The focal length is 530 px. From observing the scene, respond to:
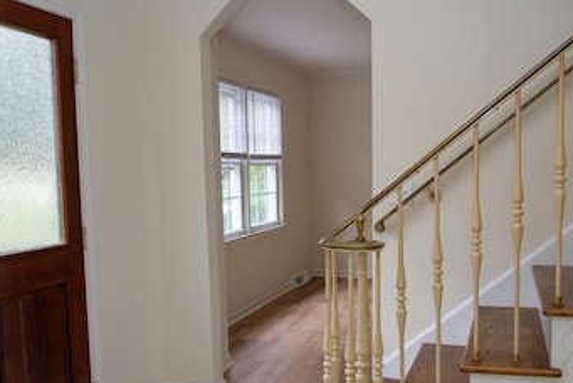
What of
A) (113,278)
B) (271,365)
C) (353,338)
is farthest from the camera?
(271,365)

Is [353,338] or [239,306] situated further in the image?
[239,306]

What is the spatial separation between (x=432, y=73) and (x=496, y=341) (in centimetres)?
138

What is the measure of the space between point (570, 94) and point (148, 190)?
2.39 m

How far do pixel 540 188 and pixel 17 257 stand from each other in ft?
8.01

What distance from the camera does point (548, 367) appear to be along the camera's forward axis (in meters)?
1.72

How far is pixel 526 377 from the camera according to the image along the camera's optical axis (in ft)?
5.66

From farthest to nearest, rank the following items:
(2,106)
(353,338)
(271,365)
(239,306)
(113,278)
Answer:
(239,306)
(271,365)
(113,278)
(2,106)
(353,338)

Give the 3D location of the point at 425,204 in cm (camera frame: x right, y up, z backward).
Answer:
(74, -7, -269)

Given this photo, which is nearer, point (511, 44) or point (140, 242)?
point (511, 44)

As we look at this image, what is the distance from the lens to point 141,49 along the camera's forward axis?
323 centimetres

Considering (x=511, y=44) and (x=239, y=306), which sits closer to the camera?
(x=511, y=44)

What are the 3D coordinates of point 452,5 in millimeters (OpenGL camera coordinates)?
(843, 929, -2619)

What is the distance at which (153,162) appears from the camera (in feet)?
10.8

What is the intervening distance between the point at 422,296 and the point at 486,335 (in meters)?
0.60

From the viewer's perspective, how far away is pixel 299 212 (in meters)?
6.56

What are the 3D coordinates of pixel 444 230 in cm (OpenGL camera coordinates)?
(83, -21, -267)

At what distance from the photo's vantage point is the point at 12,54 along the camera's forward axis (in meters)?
2.47

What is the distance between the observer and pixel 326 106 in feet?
22.1

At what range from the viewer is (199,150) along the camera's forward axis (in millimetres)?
3199

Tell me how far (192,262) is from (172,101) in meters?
0.97

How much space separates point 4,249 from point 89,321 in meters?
0.62

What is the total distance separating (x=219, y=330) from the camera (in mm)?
3310
